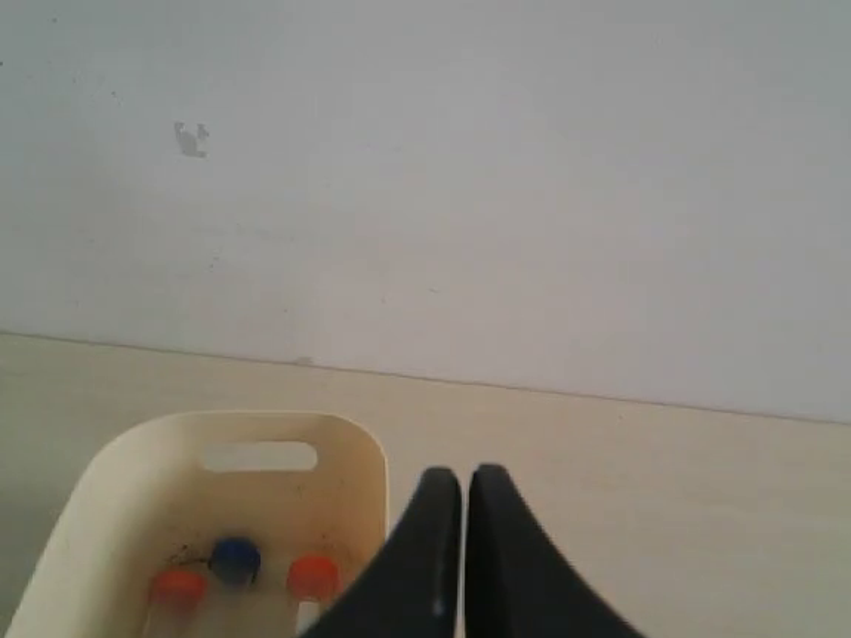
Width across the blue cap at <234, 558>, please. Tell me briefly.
I'd put it at 3.5 centimetres.
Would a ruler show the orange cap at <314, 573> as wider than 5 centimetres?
No.
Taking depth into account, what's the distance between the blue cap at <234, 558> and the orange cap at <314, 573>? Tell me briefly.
Roughly 5.7 centimetres.
